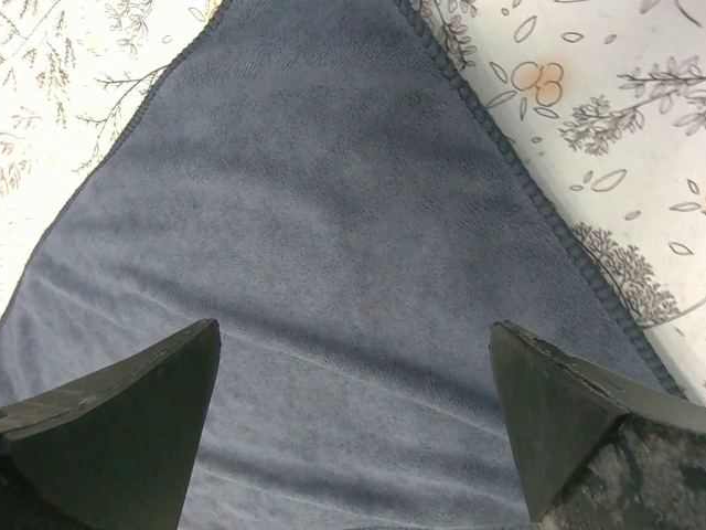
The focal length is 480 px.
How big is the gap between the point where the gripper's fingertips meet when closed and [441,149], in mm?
80

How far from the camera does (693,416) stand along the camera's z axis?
7.3cm

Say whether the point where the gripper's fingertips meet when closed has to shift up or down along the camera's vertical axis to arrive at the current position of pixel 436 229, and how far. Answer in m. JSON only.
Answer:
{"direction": "up", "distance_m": 0.034}

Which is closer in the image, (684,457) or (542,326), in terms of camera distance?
(684,457)

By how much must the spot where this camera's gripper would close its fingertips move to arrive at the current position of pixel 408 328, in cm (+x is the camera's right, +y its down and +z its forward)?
(2.6, 1.0, 7.3)

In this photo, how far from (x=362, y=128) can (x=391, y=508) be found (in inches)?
8.40

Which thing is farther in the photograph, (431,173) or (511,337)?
(431,173)

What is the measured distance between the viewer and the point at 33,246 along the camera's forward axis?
0.370 metres

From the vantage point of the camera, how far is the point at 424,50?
0.174 m

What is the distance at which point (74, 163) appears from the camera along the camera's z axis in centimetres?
30.5

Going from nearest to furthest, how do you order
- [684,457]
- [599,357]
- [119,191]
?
[684,457] < [599,357] < [119,191]

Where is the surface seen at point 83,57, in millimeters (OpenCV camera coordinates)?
(-150, -115, 265)

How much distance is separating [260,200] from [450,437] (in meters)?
0.151

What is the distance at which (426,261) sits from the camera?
0.673ft

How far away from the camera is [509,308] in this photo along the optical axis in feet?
0.638

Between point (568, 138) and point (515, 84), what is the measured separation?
2.6 cm

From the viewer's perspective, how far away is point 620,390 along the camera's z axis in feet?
0.287

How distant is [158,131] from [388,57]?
0.140 m

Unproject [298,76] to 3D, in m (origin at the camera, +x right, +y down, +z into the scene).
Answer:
(-0.023, -0.080, 0.204)

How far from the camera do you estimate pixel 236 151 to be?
0.770 feet

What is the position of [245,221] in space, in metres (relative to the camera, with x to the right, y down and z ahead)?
(-0.056, -0.023, 0.249)

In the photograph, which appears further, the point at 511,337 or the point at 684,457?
the point at 511,337

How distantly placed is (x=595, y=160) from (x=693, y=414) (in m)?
0.107

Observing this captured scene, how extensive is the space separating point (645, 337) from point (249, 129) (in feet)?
0.614

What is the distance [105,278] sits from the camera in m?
0.335

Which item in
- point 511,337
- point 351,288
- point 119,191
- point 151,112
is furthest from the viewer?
point 119,191

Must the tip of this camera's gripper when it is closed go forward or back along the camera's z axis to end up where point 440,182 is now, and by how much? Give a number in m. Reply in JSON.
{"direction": "forward", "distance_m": 0.040}
